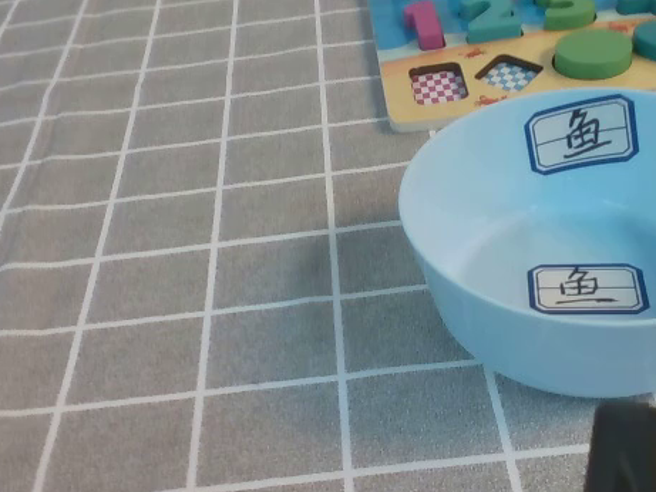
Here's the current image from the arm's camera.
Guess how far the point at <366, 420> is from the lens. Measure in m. It's 0.284 m away.
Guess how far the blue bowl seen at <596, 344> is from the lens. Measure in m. It's 0.249 m away.
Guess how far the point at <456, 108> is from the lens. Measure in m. It's 0.405 m away.
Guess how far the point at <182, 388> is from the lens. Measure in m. It's 0.306 m away.
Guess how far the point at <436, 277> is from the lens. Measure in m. It's 0.275 m away.
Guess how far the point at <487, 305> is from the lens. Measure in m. It's 0.255 m away.
